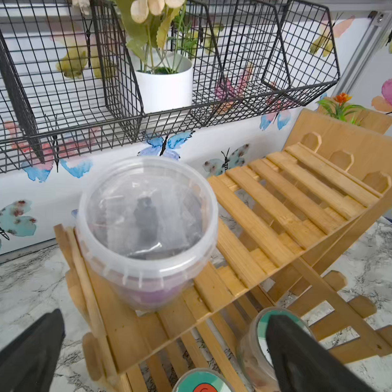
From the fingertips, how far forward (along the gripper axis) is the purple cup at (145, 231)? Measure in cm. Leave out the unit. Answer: 1.9
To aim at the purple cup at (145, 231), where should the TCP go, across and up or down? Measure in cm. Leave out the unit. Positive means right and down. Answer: -0.8, -3.2
